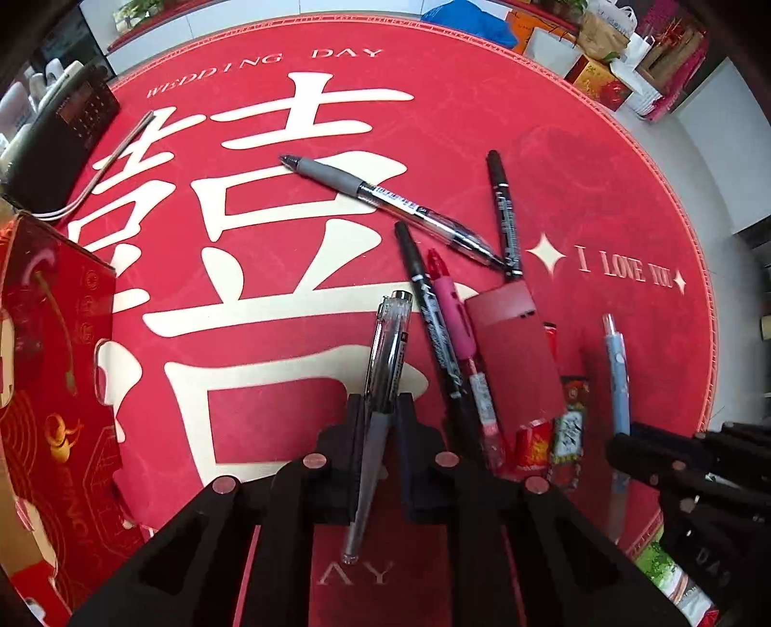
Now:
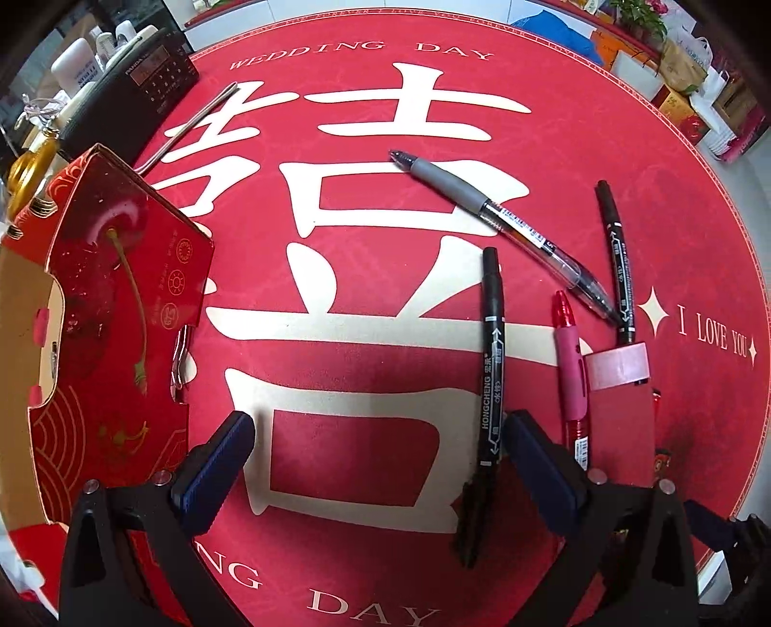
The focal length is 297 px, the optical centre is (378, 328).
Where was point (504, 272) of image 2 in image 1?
[384, 241]
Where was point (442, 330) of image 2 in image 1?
[334, 298]
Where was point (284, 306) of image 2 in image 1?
[203, 301]
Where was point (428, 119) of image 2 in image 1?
[315, 122]
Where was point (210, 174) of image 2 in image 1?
[135, 199]
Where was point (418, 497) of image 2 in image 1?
hidden
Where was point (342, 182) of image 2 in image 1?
[242, 189]
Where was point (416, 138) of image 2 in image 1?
[304, 141]
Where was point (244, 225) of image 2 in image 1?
[166, 239]
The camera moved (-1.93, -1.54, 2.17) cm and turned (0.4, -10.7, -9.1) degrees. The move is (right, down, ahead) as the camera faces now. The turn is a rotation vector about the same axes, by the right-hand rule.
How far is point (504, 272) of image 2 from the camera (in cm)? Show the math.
In image 1: (384, 241)
Lens distortion: too large to triangulate
Depth by eye ~ 12.3 cm
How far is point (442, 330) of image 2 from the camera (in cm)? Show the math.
In image 1: (334, 298)
Lens distortion: small
Corrected for the turn = (334, 298) rotated by (-0.4, 10.7, 9.1) degrees = (395, 298)
Shift in x = 395 - 442 = -47 px
Pixels from centre = 395 - 378 = 17 px
Depth = (focal length * move right - pixels from centre * move ahead) / shift = (297 * (-1.93) - 17 * 2.17) / (-47) = (-573.21 - 36.89) / (-47) = -610.1 / (-47) = 13.0 cm
